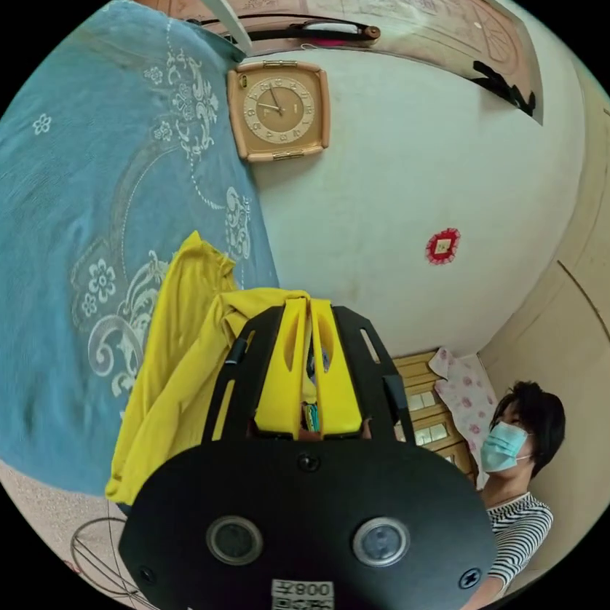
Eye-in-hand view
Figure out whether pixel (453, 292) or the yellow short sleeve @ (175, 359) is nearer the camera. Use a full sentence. Of the yellow short sleeve @ (175, 359) and pixel (453, 292), the one in front from the camera's view is the yellow short sleeve @ (175, 359).
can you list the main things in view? there's a clock, a blue patterned covering, a yellow garment, a black and yellow gripper, a red and white wall decoration, some cables and a person in a face mask.
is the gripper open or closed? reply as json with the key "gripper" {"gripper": "closed"}
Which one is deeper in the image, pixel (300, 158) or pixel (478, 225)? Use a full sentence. Of pixel (478, 225) and pixel (300, 158), the one sitting further away is pixel (478, 225).
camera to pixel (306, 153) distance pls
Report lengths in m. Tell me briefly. In camera coordinates, pixel (306, 153) has a depth of 0.701 m.
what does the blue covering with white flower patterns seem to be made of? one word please fabric
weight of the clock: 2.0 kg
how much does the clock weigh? the clock weighs 2.0 kg.
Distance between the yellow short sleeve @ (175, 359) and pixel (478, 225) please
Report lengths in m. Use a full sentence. The actual distance between the yellow short sleeve @ (175, 359) and pixel (478, 225) is close to 1.699 m.
